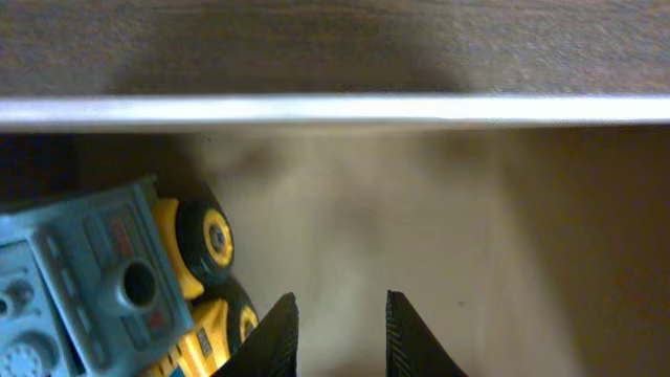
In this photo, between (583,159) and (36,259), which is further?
(583,159)

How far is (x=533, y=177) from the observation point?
0.146 meters

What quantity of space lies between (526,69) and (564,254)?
0.273 ft

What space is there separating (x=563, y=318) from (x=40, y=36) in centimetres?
26.1

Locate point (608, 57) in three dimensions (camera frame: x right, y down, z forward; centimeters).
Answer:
(11.5, -5.4, 13.9)

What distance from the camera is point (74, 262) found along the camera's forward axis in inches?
3.48

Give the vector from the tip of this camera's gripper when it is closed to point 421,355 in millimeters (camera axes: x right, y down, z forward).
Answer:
(17, -4, -33)

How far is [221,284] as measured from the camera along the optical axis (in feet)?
0.441

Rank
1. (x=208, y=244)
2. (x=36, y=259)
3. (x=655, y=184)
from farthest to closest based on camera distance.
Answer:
(x=655, y=184), (x=208, y=244), (x=36, y=259)

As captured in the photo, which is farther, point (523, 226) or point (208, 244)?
point (523, 226)

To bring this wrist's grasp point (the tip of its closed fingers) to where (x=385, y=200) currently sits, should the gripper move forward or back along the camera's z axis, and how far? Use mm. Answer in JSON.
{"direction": "forward", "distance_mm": 52}

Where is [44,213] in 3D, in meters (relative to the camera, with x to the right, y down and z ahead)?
(-0.074, 0.007, 0.086)

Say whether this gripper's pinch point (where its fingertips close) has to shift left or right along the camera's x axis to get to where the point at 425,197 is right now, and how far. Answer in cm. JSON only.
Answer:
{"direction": "right", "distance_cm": 4.1}

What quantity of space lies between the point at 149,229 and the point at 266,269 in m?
0.058

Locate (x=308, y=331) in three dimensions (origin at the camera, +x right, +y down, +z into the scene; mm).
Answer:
(-11, 66, 156)

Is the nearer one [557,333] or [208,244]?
[208,244]

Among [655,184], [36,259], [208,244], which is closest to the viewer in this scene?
[36,259]

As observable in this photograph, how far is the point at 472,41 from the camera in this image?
0.456ft

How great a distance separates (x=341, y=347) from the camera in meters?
0.157

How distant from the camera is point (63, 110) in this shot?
14.4 cm

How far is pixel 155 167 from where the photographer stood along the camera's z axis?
0.149m

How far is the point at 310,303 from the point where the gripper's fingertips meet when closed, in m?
0.063

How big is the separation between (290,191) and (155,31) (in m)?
0.087

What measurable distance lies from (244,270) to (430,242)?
84 mm

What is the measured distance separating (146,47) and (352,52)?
86 mm

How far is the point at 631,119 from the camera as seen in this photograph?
0.467ft

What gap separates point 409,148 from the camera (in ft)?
0.471
